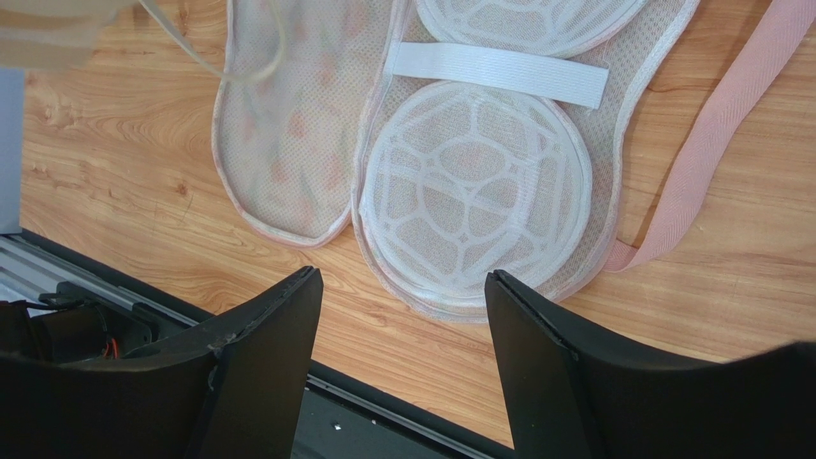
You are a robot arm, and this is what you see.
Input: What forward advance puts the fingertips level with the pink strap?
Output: Approximately 11.5 cm.
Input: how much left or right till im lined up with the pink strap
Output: 18.1 cm right.
